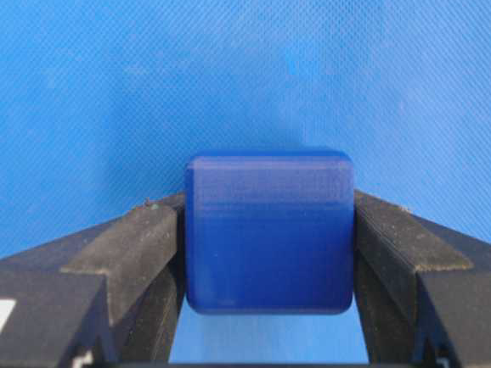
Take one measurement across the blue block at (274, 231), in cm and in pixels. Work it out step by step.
Actual size: about 4.1 cm
Opposite edges: (185, 231), (352, 231)
Apparent size = 352 - 185 = 167 px
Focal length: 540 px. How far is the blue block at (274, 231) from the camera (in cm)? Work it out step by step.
Depth = focal length * actual size / apparent size = 540 * 4.1 / 167 = 13.3 cm
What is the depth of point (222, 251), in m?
0.131
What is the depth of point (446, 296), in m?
0.088
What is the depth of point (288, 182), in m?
0.131
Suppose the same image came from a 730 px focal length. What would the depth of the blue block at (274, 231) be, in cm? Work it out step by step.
Depth = focal length * actual size / apparent size = 730 * 4.1 / 167 = 17.9 cm
